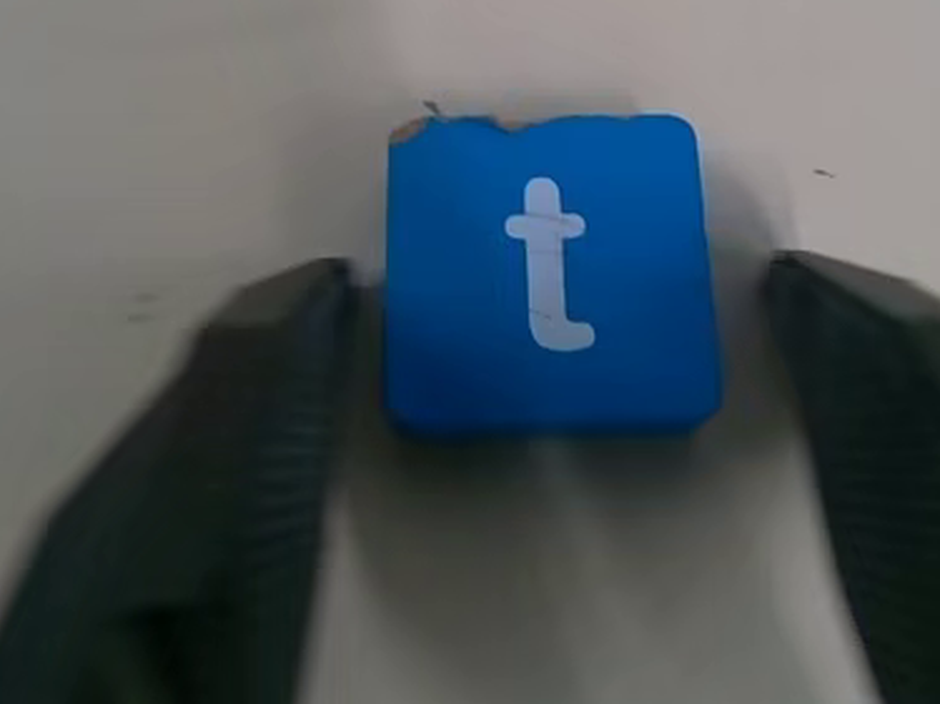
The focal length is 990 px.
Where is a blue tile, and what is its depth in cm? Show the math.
Position in the image: (547, 284)
Opposite edges: (388, 277), (708, 273)
Size in the image = √((708 - 388)² + (277 - 273)²) = 320 px
Actual size ≈ 3.1 cm
Distance from the camera = focal length × actual size / size in the image = 990 × 3.1 / 320 = 9.6 cm
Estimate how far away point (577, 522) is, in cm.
9.5
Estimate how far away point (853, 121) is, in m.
0.111
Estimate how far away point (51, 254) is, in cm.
10.5
